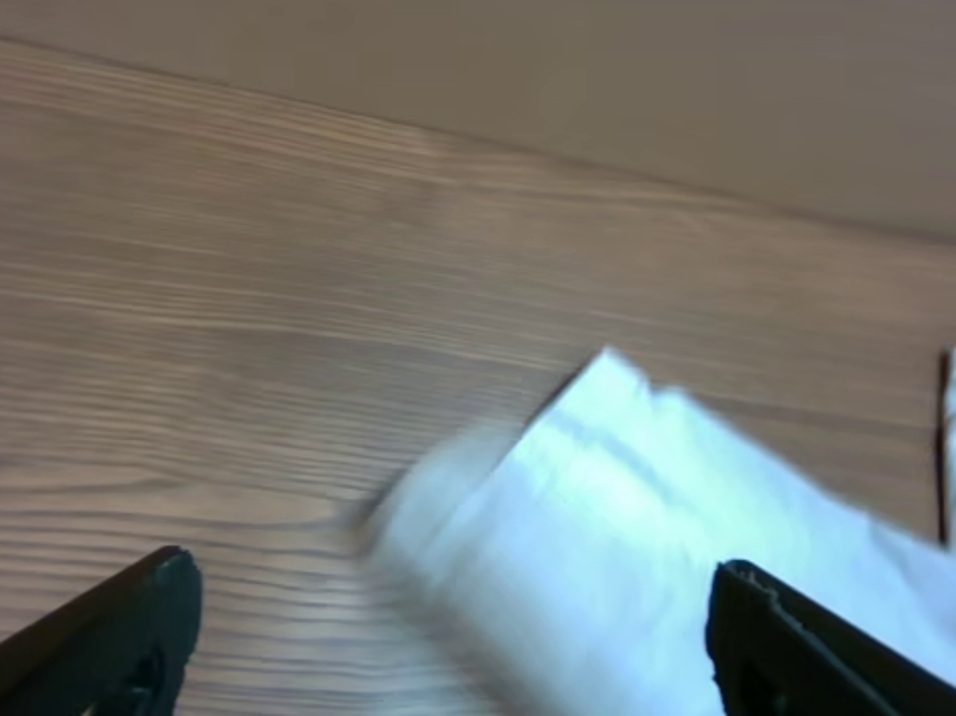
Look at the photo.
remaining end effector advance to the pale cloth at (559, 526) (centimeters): 19.3
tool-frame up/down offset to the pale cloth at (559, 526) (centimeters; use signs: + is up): -15.6
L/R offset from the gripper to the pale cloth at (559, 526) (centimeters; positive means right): +5.1
